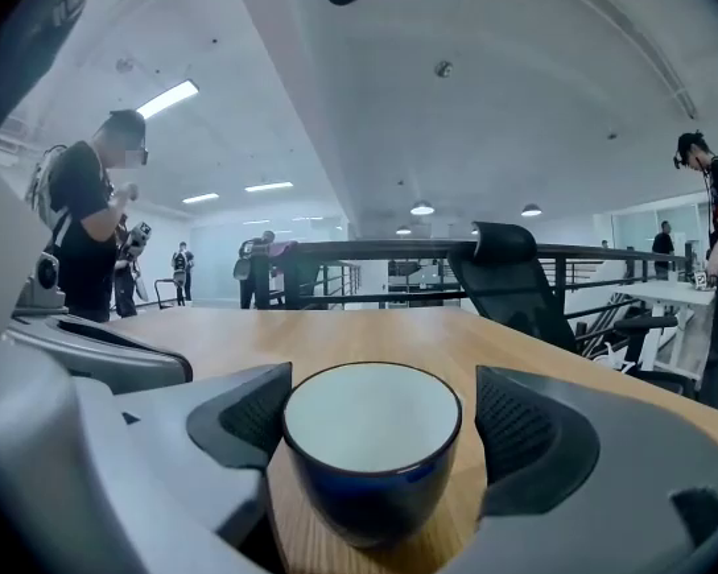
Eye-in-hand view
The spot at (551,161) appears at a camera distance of 2.53 m.
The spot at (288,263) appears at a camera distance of 0.84 m.
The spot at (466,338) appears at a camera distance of 0.38 m.
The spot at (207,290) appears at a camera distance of 5.27 m.
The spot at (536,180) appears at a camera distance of 3.20 m.
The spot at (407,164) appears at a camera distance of 3.52 m.
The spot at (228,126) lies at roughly 2.57 m from the camera.
